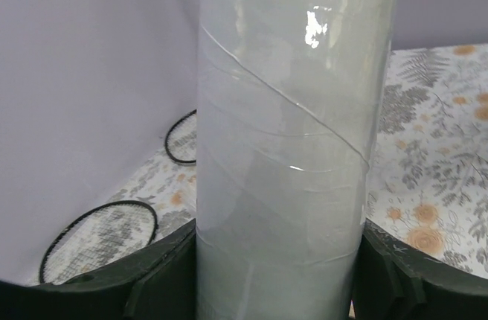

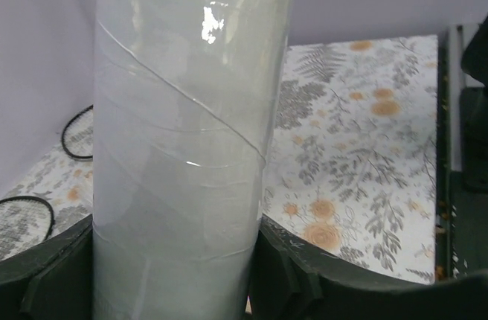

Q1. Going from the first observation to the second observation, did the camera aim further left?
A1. no

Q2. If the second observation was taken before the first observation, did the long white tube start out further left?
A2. yes

